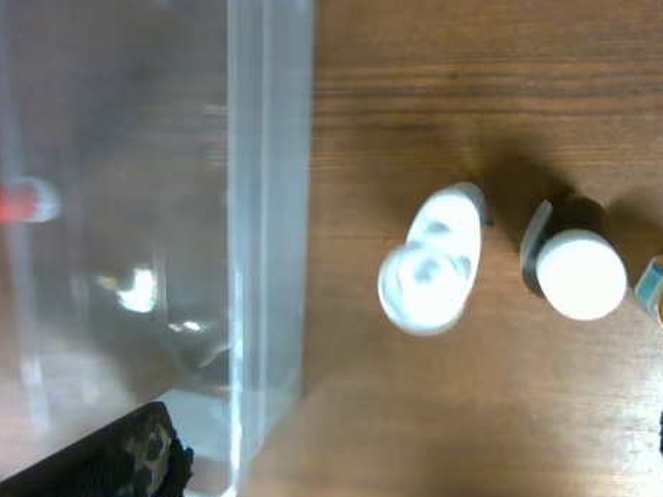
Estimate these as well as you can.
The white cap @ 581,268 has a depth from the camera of 0.174 m.
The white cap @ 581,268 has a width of 0.035 m.
